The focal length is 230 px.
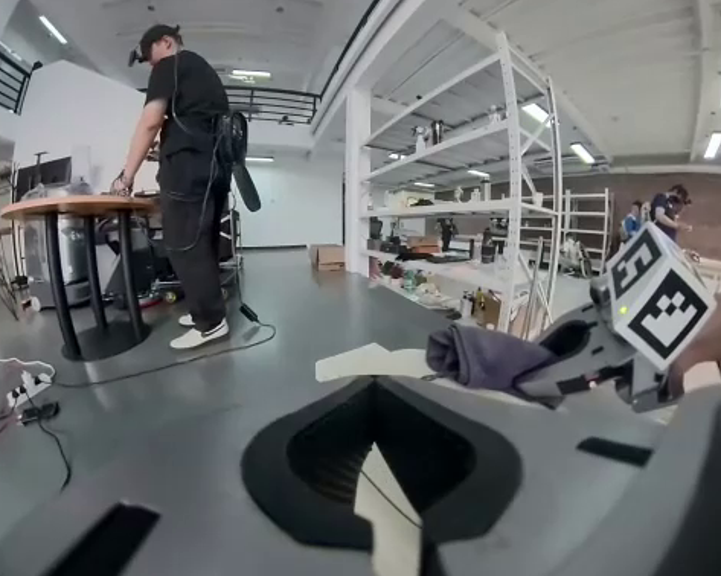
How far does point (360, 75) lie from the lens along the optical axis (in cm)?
191.8

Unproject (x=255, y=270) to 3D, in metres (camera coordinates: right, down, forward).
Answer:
(-1.391, -0.212, 2.888)

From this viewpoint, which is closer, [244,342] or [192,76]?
[192,76]

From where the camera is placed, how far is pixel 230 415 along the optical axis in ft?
2.175

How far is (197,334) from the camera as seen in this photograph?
1018 mm

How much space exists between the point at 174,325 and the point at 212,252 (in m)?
0.648

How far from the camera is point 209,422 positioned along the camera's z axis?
0.613 m

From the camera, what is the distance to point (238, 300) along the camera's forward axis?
5.701 ft

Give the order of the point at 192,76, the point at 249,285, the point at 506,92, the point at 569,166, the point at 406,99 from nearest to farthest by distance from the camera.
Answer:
the point at 192,76
the point at 506,92
the point at 249,285
the point at 406,99
the point at 569,166

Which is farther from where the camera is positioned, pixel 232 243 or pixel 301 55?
pixel 301 55

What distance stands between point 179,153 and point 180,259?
46.9 cm

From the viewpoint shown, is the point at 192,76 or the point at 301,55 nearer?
the point at 192,76

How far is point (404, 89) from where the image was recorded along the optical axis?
7.956ft

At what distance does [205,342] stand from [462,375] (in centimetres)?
128.0

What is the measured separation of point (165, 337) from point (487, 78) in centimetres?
241.9

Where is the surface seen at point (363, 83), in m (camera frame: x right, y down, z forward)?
(0.020, -2.370, 2.056)

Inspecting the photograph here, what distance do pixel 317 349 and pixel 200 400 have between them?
1.836 ft

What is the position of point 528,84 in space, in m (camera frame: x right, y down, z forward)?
(1.068, -1.260, 0.910)

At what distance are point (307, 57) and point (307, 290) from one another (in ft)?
20.834

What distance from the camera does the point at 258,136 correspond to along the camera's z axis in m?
3.779

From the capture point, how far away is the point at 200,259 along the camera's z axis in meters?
0.934

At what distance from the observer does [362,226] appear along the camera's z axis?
2594mm

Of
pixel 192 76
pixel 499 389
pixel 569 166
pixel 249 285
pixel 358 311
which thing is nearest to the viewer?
pixel 499 389
